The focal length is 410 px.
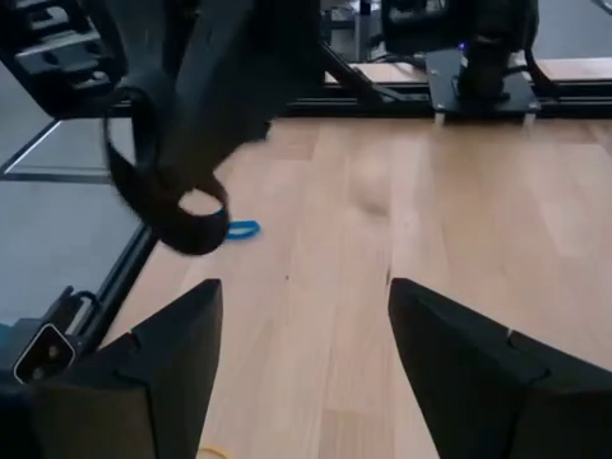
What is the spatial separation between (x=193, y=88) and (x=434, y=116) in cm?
51.8

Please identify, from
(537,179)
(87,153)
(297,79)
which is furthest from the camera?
(87,153)

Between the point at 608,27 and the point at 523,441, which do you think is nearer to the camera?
the point at 523,441

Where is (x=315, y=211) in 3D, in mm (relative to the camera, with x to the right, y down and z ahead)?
(9, -20, 446)

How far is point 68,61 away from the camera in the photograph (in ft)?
0.531

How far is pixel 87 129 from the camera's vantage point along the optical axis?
2393mm

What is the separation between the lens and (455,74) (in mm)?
597

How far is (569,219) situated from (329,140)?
280 millimetres

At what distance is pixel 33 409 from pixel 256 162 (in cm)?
50.0

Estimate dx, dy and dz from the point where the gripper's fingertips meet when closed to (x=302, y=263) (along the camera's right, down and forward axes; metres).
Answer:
(-0.005, 0.014, 0.281)

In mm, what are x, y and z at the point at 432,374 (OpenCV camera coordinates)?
(26, 29, 86)

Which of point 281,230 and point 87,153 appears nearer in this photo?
point 281,230

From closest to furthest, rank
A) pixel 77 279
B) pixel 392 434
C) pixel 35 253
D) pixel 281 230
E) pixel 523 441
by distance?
pixel 523 441, pixel 392 434, pixel 281 230, pixel 77 279, pixel 35 253

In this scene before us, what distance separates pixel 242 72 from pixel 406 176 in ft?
1.279

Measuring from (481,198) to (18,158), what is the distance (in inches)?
100.13

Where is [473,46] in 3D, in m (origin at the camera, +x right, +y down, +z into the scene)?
(0.202, -0.222, 0.516)

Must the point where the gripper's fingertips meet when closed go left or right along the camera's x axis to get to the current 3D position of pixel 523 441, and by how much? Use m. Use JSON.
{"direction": "right", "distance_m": 0.030}

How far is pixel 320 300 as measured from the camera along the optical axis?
0.358 m

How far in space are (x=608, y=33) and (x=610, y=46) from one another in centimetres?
24.2

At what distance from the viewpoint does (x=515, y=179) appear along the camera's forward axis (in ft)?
1.530

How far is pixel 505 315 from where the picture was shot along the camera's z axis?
33.9 cm

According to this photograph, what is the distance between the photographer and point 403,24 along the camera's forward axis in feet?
0.522

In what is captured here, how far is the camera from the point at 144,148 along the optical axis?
4.13 inches

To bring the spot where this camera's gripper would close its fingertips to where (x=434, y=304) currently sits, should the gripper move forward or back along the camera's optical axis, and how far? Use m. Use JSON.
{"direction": "back", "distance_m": 0.020}

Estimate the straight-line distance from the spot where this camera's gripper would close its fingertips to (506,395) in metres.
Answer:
0.054

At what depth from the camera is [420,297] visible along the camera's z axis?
0.093 metres
